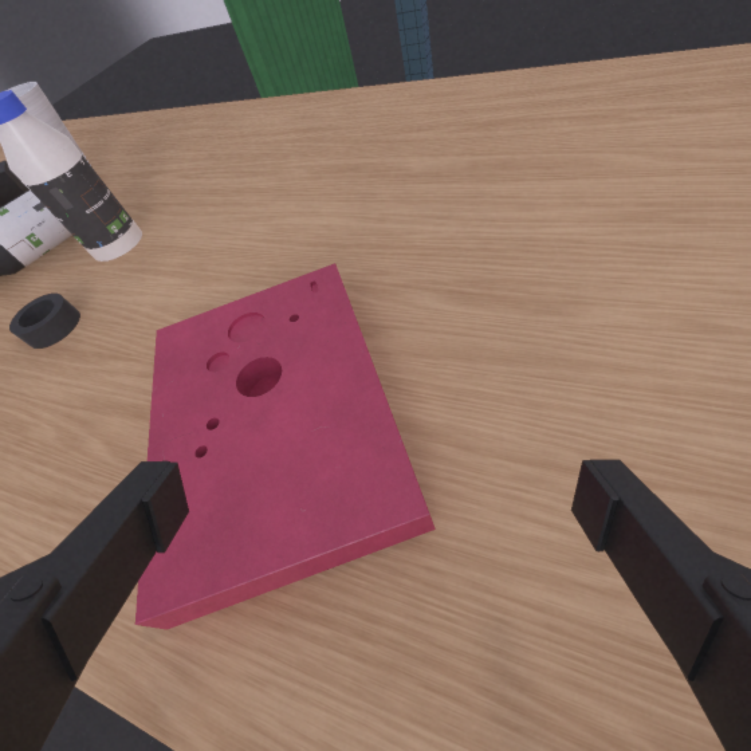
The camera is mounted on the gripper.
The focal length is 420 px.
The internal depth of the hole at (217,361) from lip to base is 3 millimetres.
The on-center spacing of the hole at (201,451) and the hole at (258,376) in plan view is 53 millimetres.
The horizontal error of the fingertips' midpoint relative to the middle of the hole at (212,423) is 135 millimetres.
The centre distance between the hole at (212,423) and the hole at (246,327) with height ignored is 73 millimetres.
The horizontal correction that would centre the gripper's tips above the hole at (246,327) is 181 millimetres.
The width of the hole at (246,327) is 27 millimetres.
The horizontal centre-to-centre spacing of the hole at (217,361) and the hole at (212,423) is 47 millimetres.
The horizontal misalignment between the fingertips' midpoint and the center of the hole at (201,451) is 128 millimetres.
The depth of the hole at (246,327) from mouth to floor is 3 millimetres.
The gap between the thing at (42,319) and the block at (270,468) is 121 millimetres.
